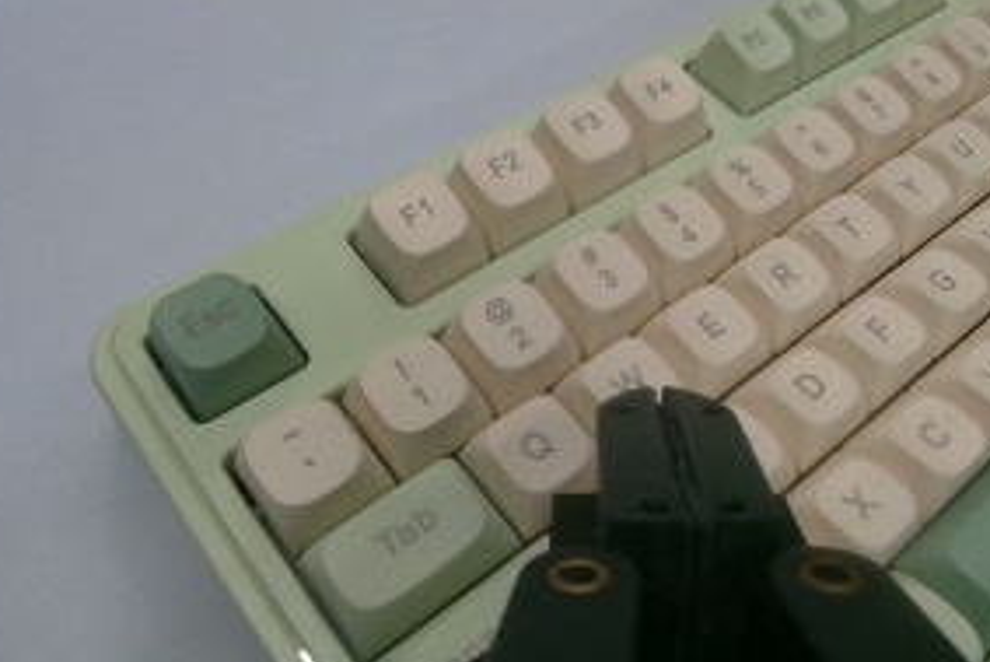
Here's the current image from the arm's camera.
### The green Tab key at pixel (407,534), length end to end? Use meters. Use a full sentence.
The overall length of the green Tab key at pixel (407,534) works out to 0.027 m.

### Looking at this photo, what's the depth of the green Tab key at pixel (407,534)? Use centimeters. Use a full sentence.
The camera is separated from the green Tab key at pixel (407,534) by 10.7 cm.

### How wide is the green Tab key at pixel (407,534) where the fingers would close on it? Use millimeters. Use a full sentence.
A gripper closing on the green Tab key at pixel (407,534) needs an opening of about 18 mm.

